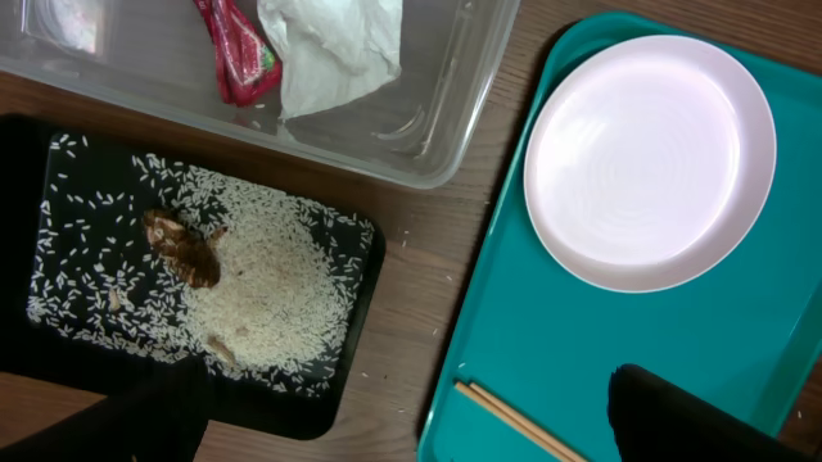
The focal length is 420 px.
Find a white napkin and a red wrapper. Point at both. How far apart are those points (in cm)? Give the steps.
White napkin: at (332, 36), depth: about 26.3 cm
Red wrapper: at (249, 68), depth: about 27.7 cm
Gap across the image: about 5.9 cm
Depth gap = 27.7 - 26.3 = 1.4 cm
Straight-line distance = sqrt(gap across the image^2 + depth gap^2) = sqrt(5.9^2 + 1.4^2) = 6.1 cm
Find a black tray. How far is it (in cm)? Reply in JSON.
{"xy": [49, 358], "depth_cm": 33.0}
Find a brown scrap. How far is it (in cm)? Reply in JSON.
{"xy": [186, 252], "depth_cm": 30.5}
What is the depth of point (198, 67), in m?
0.298
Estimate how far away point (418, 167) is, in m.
0.316
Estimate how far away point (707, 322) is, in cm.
35.3
